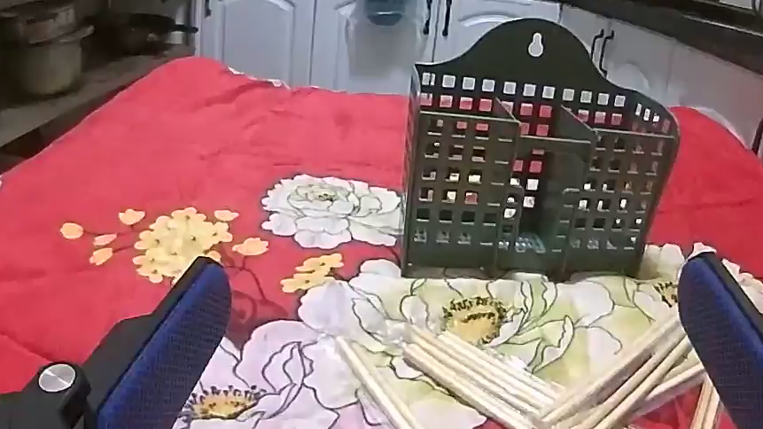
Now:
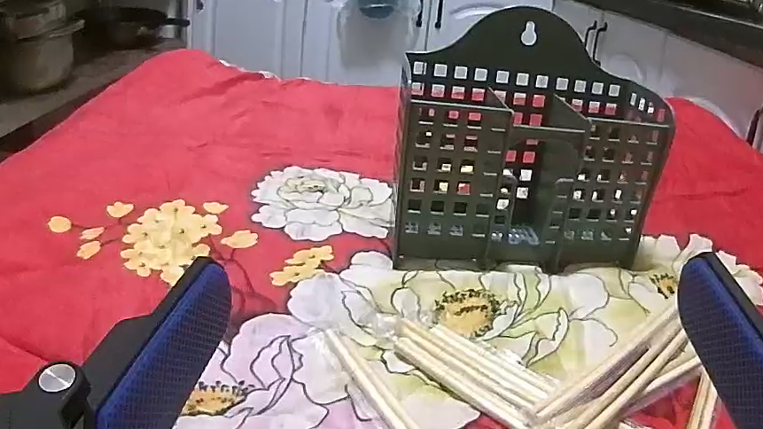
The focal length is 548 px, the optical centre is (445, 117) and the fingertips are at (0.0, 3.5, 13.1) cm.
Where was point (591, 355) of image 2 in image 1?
[596, 362]
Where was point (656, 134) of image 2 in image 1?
[661, 144]
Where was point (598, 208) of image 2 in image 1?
[604, 218]
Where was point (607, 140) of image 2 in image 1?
[613, 150]
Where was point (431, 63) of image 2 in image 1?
[439, 74]
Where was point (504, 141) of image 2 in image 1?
[511, 151]
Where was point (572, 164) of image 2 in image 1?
[578, 174]
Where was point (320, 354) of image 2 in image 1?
[330, 360]
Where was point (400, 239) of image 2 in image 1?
[408, 248]
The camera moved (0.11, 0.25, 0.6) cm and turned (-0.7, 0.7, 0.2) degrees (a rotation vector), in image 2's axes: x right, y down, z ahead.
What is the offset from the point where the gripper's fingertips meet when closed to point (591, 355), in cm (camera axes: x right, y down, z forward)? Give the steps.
Match in image 1: (596, 362)
Lens distortion: too large to triangulate
Estimated depth ~ 26.0 cm
Right of the camera ~ 7.6 cm
Down from the camera ~ 12.5 cm
From the fingertips = (right, down, depth) - fingertips = (7.6, 12.5, 26.0) - (0.0, 3.5, 13.1) = (7.6, 9.0, 12.9) cm
Between the fingers? no
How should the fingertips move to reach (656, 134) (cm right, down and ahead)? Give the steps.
Match in image 1: (661, 144)
Lens distortion: small
Corrected for the turn = (661, 144) rotated by (0.7, -0.7, -0.2) degrees = (653, 136)
Shift in x = 653 - 656 = -3 px, too small to triangulate
Estimated depth ~ 34.0 cm
Right of the camera ~ 13.8 cm
Down from the camera ~ 1.1 cm
From the fingertips = (right, down, depth) - fingertips = (13.8, 1.1, 34.0) - (0.0, 3.5, 13.1) = (13.8, -2.4, 20.9) cm
Between the fingers? no
